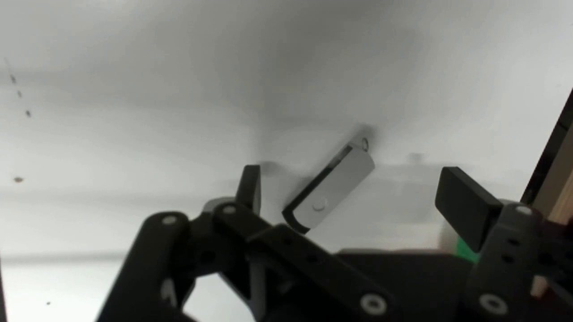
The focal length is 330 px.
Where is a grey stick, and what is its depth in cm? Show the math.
Position in the image: (333, 190)
Edges: (321, 170), (347, 196)
Apparent span = sqrt((347 - 321)^2 + (196 - 170)^2) = 37 px
Real span ≈ 2.0 cm
Distance = focal length * real span / apparent span = 330 * 2.0 / 37 = 17.8 cm
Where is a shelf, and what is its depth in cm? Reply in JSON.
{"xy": [134, 147], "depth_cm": 14.3}
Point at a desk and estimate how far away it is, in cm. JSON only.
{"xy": [556, 179], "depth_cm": 35.6}
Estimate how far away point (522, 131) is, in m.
0.20
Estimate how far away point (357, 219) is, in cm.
19.0
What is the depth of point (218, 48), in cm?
13.6
